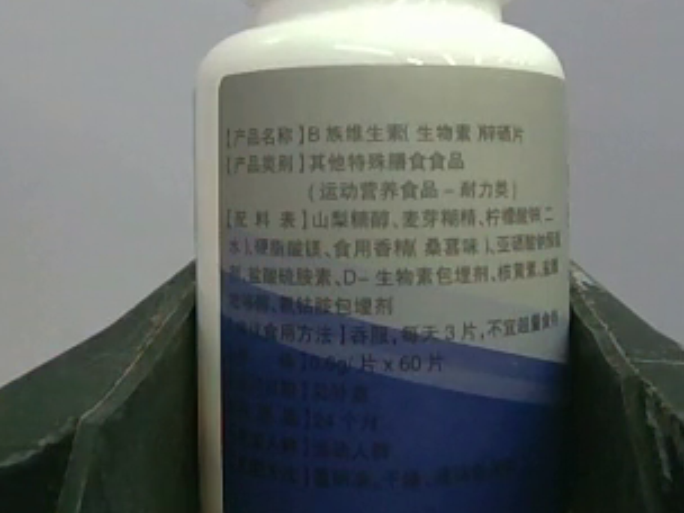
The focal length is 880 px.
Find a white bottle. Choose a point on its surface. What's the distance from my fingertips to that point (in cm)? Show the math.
Where the fingertips would meet: at (386, 279), depth ~ 14.9 cm
White bottle: at (381, 165), depth ~ 9.7 cm
Forward = object depth - fingertip depth = 9.7 - 14.9 = -5.2 cm
Right of the fingertips ~ -0.1 cm
Down from the fingertips ~ -1.9 cm
Distance = sqrt(forward**2 + right**2 + down**2) = sqrt((-5.2)**2 + (-0.1)**2 + (-1.9)**2) = 5.5 cm
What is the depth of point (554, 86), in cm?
10.9
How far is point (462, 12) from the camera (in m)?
0.107
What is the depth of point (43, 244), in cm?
81.0
